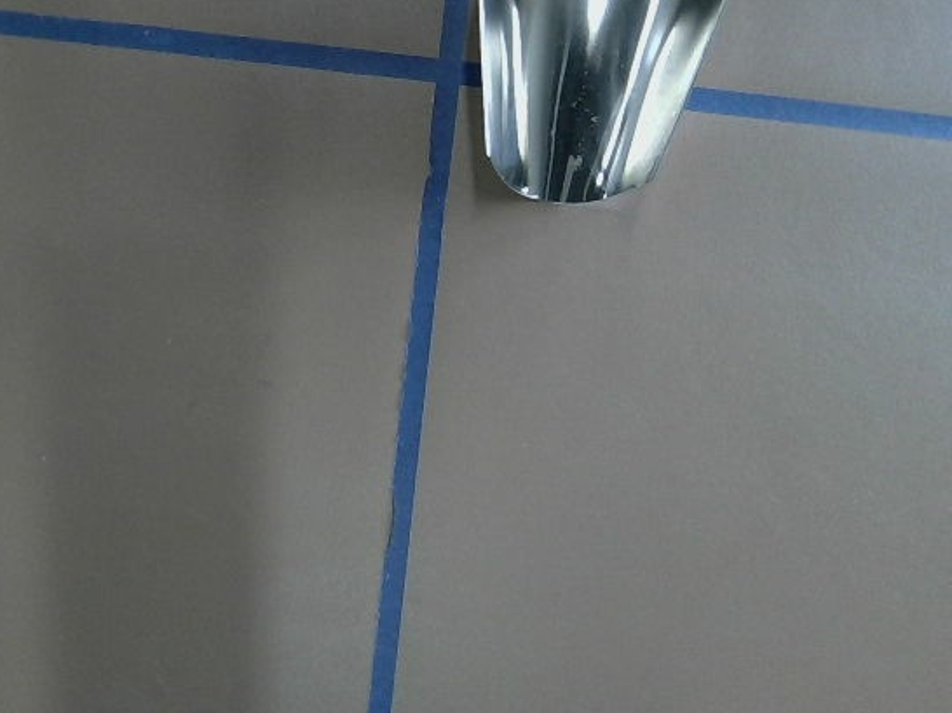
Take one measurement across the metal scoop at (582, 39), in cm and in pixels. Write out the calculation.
Real size: about 8.6 cm
Edge pixels: (482, 39), (708, 39)
Size in pixels = 708 - 482 = 226 px
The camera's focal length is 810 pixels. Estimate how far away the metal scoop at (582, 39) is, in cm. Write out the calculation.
Depth = focal length * real size / size in pixels = 810 * 8.6 / 226 = 30.8 cm
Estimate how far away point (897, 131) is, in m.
0.35
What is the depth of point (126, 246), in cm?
33.7
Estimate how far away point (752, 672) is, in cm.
35.4
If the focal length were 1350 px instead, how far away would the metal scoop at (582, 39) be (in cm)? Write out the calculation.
Depth = focal length * real size / size in pixels = 1350 * 8.6 / 226 = 51.4 cm
